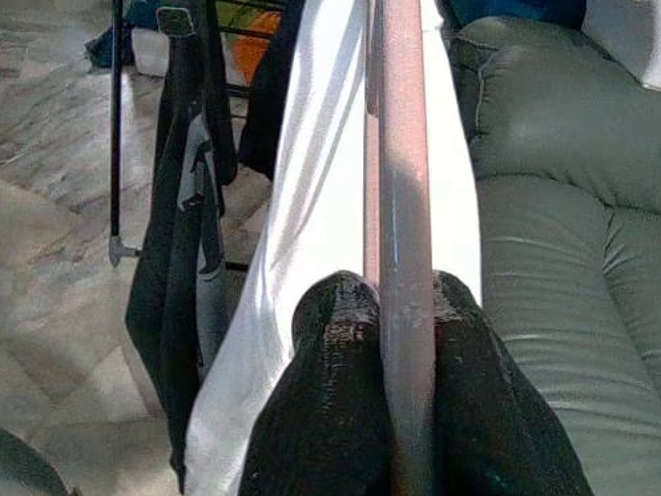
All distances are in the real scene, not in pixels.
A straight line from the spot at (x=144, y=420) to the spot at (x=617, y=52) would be 38.3 inches long.
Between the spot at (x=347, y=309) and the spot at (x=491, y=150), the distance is 30.0 inches.
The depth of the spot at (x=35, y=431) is 33.4 inches.
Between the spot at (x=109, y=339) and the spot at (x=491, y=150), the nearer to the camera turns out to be the spot at (x=491, y=150).
